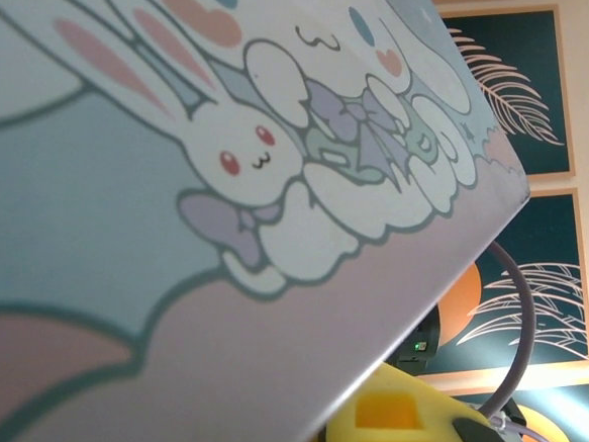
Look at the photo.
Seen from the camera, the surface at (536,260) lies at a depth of 28.2 inches.
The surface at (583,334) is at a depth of 27.8 inches.
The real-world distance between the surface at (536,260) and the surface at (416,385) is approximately 30.3 inches.
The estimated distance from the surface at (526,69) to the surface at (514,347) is 20.3 inches.
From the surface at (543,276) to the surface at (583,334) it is 5.0 inches.
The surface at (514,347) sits 28.0 inches from the camera.
